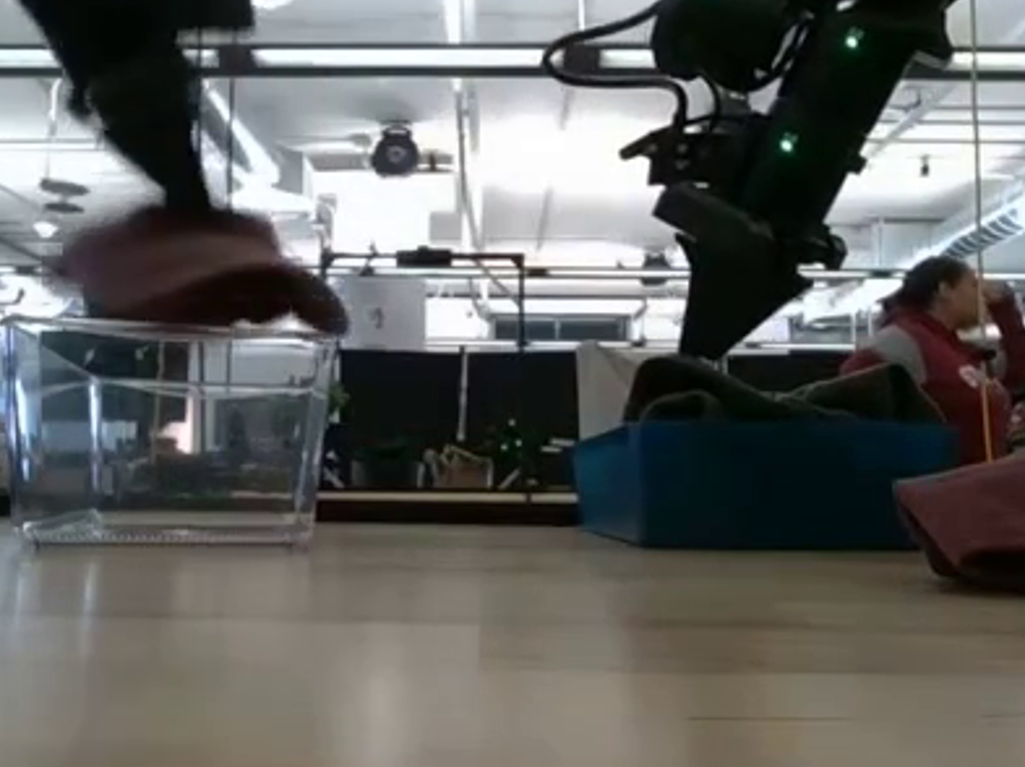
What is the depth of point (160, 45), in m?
0.393
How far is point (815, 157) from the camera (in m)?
0.461
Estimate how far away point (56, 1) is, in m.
0.424
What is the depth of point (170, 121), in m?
0.469
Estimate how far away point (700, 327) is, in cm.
50.5
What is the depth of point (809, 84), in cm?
45.5
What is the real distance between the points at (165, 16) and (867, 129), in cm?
37.9
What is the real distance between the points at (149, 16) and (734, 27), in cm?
31.0
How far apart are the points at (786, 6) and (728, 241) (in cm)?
14.9
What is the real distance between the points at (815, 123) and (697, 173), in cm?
7.0
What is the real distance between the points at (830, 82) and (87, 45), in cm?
38.6
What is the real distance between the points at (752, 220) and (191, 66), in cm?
27.8
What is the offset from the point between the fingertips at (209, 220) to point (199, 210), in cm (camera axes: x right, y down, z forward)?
-0.3, -0.4, -1.1
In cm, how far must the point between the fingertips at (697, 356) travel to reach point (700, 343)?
2.8
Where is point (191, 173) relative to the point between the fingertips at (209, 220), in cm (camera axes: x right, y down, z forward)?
-0.3, -2.2, -2.5
